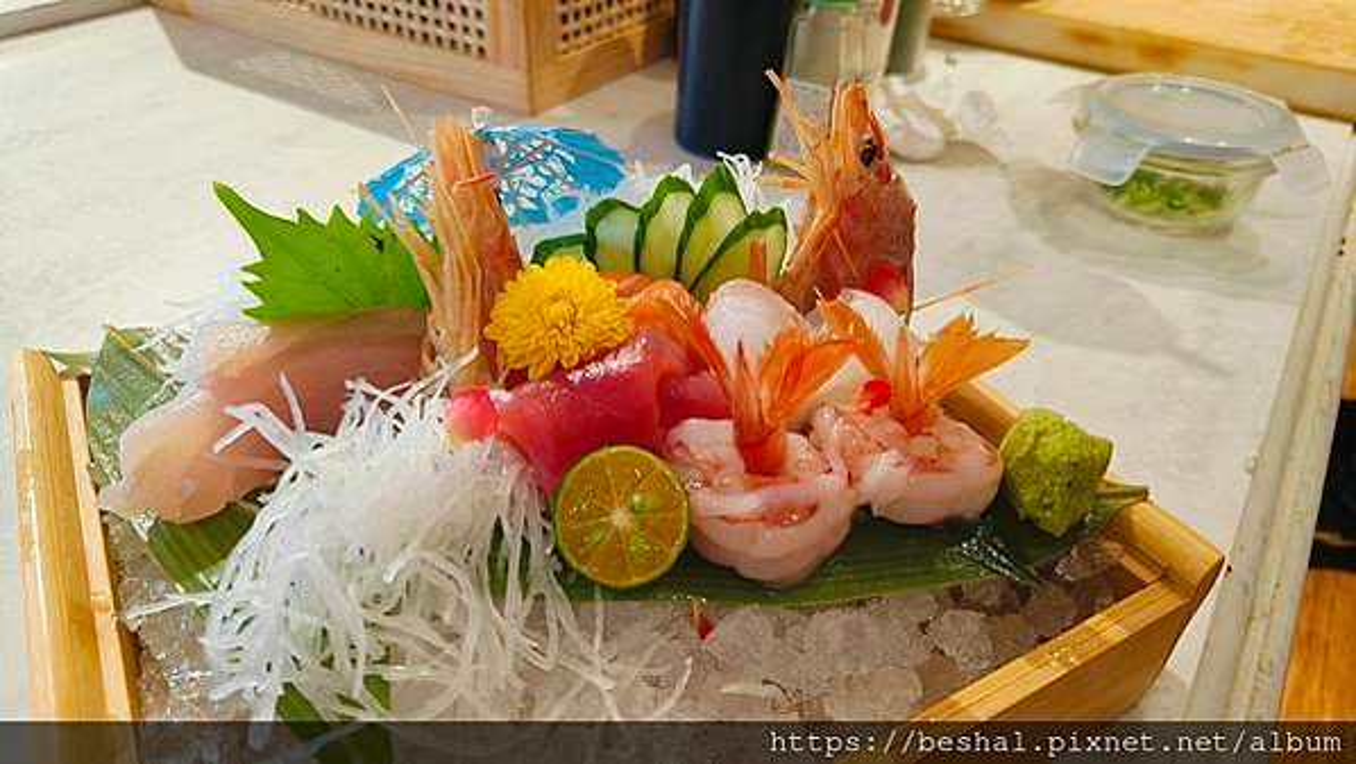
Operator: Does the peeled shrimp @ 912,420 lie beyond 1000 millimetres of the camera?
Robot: no
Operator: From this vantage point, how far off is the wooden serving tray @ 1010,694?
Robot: about 362 millimetres
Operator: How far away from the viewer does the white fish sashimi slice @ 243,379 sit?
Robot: about 398 millimetres
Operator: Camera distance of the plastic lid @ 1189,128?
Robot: about 644 millimetres
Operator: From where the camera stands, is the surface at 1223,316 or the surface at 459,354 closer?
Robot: the surface at 459,354
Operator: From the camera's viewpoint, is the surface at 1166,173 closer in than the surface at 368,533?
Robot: no
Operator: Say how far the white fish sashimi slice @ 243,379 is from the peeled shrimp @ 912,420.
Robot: about 151 millimetres
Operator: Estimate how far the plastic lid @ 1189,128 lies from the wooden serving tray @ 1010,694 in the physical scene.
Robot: about 344 millimetres
